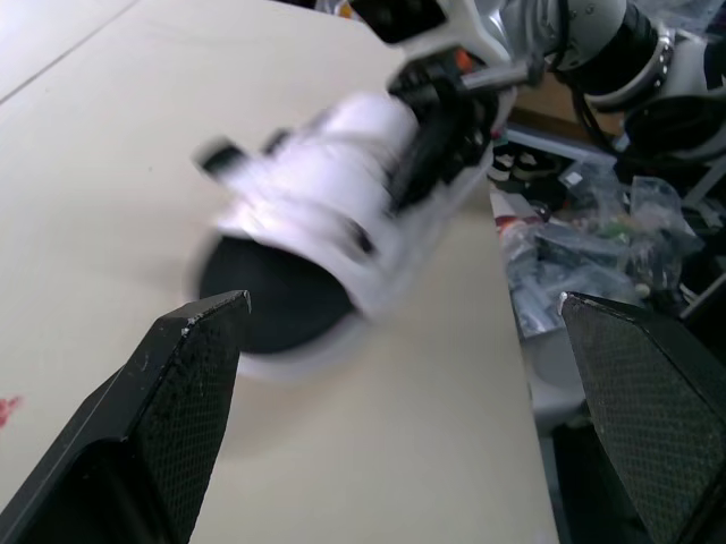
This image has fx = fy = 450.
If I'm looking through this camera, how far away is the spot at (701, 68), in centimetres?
Looks like 30 cm.
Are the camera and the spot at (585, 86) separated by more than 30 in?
nope
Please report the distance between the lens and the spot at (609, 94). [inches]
The depth is 12 in.
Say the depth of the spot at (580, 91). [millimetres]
Depth: 324 mm.
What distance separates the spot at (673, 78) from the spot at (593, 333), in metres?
They're about 0.31 m apart.
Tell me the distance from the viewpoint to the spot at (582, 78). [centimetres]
Close to 31 cm.
